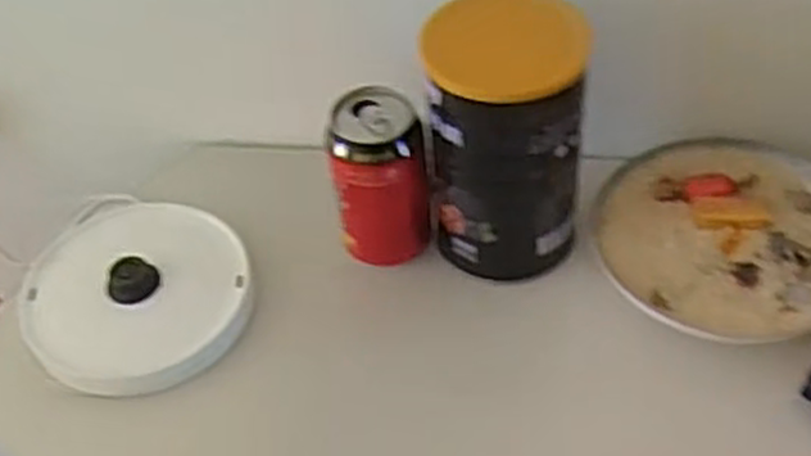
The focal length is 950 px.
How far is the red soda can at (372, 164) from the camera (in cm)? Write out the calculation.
Opposite edges: (369, 84), (388, 266)
True span ≈ 12.0 cm
Span in pixels = √((388 - 369)² + (266 - 84)²) = 183 px
Depth = focal length × true span / span in pixels = 950 × 12.0 / 183 = 62.3 cm
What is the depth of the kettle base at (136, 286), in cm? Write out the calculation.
Opposite edges: (17, 298), (253, 298)
True span ≈ 16.0 cm
Span in pixels = 253 - 17 = 236 px
Depth = focal length × true span / span in pixels = 950 × 16.0 / 236 = 64.4 cm
